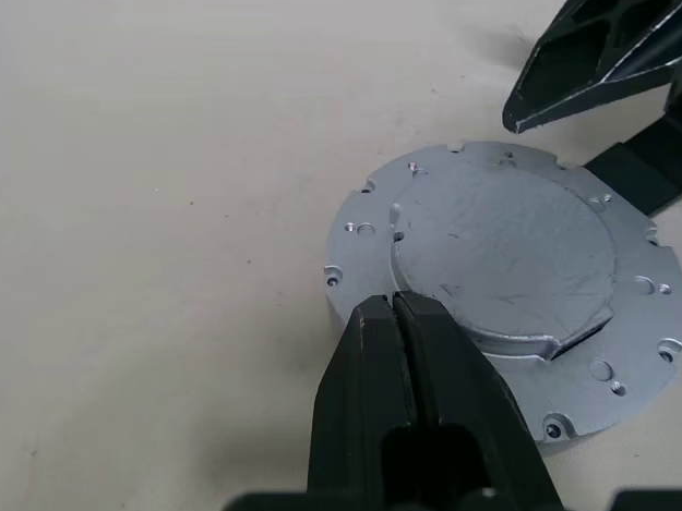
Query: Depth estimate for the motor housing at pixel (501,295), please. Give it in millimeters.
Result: About 108 mm.
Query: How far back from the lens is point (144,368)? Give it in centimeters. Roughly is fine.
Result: About 12 cm.
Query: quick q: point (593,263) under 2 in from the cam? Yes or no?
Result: No.
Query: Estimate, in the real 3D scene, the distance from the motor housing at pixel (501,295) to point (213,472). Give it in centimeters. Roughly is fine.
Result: About 8 cm.
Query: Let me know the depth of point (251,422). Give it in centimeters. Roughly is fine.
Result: About 11 cm.
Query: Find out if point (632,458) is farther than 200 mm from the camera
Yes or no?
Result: No.
